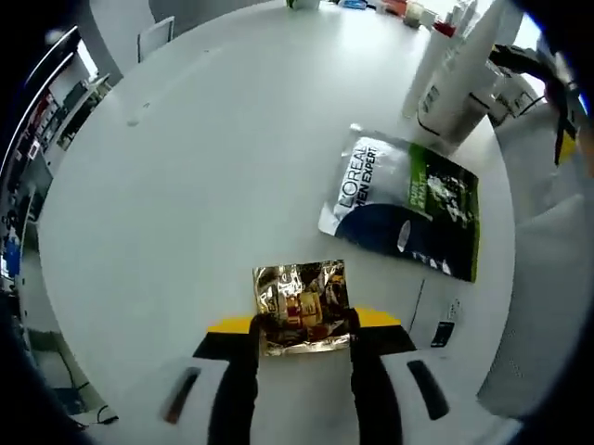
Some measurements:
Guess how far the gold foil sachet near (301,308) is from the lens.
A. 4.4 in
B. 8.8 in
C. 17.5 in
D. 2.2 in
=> A
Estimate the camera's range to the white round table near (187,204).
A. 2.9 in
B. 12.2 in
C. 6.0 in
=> C
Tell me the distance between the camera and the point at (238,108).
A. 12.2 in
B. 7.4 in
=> B
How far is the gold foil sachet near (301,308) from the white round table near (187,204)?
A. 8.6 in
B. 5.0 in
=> B
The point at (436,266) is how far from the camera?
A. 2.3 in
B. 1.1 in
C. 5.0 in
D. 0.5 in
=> C
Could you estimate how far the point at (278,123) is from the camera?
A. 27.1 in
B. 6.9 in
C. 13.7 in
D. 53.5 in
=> B
